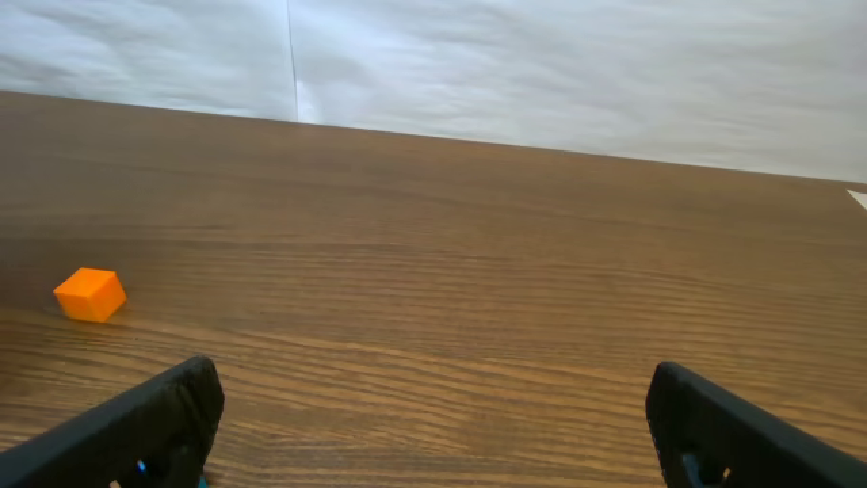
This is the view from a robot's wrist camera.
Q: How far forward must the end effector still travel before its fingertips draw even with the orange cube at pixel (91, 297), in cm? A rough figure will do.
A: Roughly 17 centimetres.
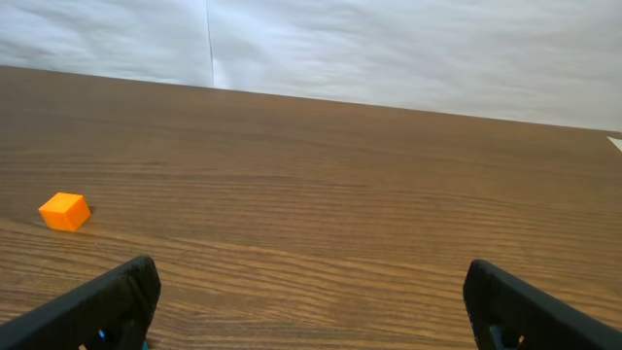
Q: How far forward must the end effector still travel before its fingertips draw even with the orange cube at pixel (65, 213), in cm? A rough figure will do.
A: Roughly 17 centimetres.
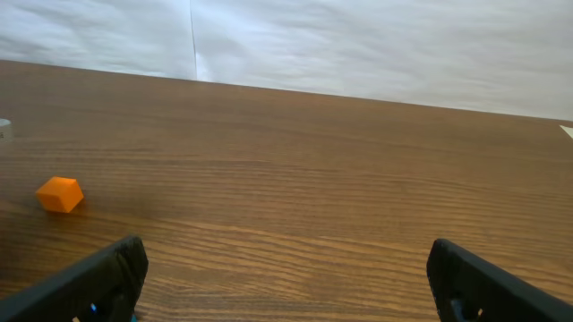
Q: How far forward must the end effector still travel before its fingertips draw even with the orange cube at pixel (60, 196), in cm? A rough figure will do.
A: Roughly 17 centimetres.
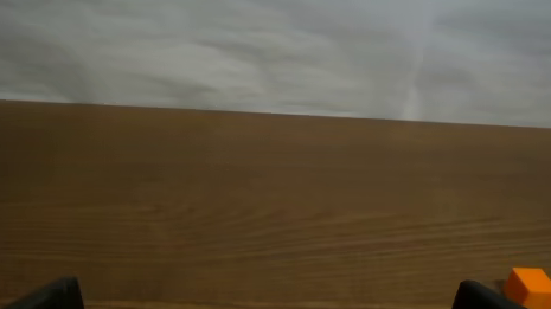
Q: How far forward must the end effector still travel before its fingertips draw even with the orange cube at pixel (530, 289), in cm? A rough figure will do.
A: Roughly 17 centimetres.
